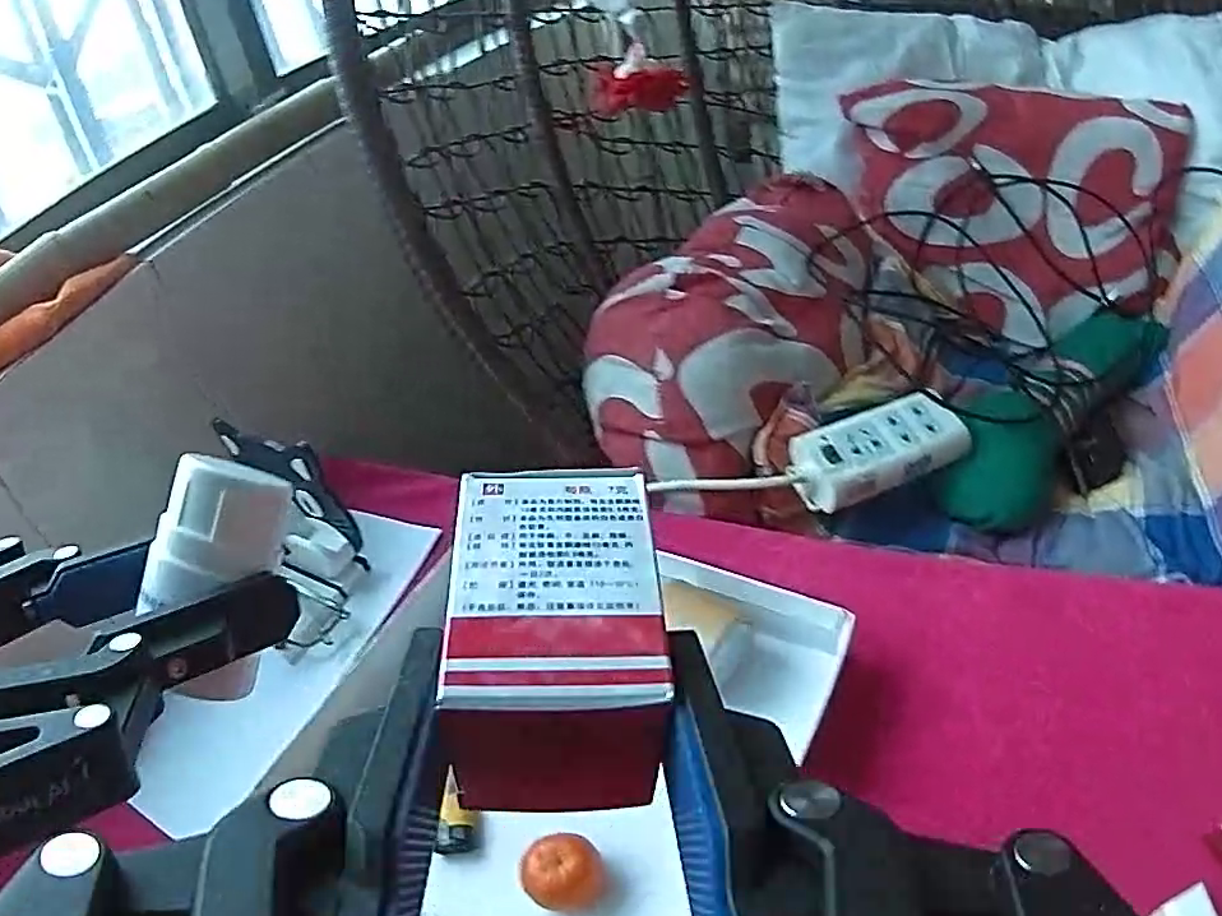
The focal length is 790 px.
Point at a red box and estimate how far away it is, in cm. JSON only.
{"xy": [551, 641], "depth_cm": 10.3}
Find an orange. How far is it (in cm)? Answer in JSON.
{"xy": [561, 868], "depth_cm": 33.2}
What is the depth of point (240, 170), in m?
0.63
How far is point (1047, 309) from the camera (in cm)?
64.1
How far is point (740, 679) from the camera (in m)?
0.42
